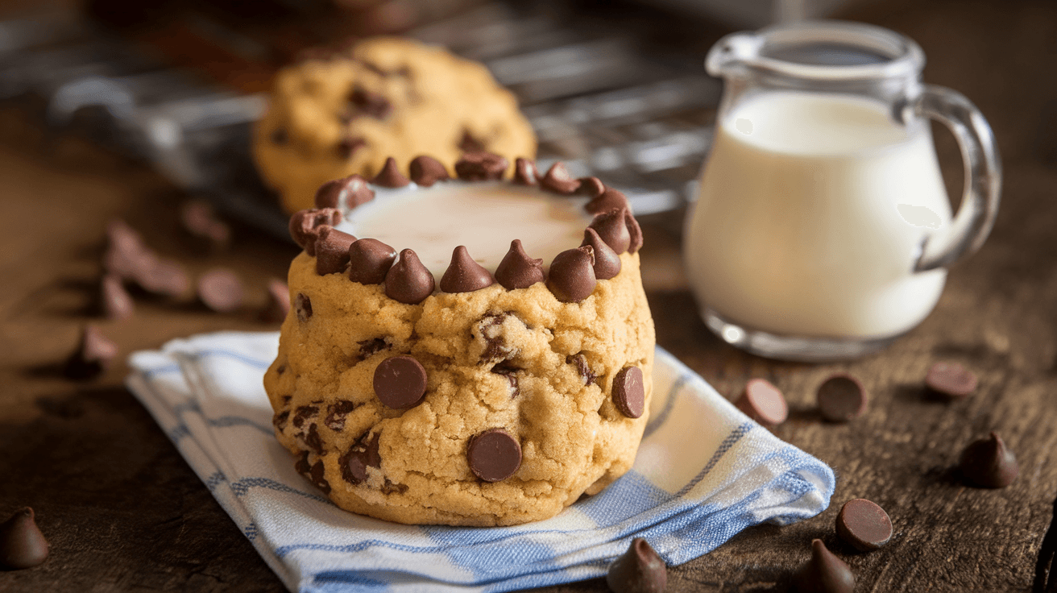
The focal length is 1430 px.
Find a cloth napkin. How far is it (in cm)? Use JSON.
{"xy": [375, 554], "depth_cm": 26.7}
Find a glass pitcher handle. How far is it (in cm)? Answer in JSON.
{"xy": [975, 176], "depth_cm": 33.1}
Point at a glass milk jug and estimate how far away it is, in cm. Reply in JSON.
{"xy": [830, 192], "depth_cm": 33.2}
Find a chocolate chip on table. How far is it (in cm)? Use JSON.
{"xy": [823, 573], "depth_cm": 26.5}
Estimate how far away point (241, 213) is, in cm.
42.7
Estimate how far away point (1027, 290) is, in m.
0.395
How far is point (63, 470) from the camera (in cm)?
30.4
